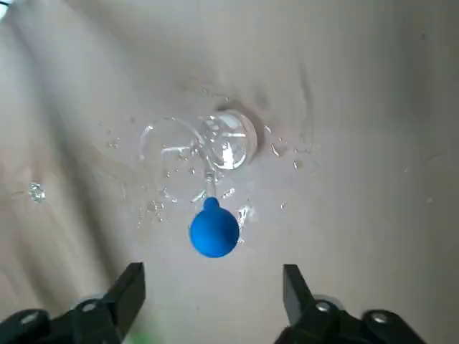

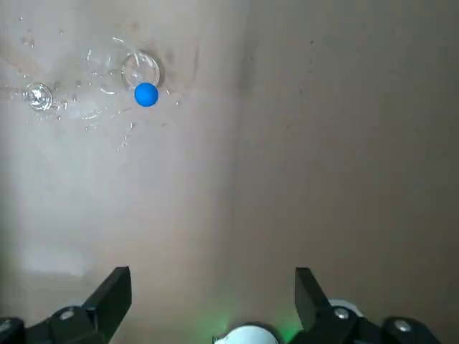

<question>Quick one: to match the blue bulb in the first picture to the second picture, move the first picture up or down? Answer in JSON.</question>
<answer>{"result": "up"}</answer>
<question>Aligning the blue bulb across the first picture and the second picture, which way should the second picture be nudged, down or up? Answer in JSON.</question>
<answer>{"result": "down"}</answer>
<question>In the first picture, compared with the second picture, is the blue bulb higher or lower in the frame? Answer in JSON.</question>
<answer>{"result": "lower"}</answer>
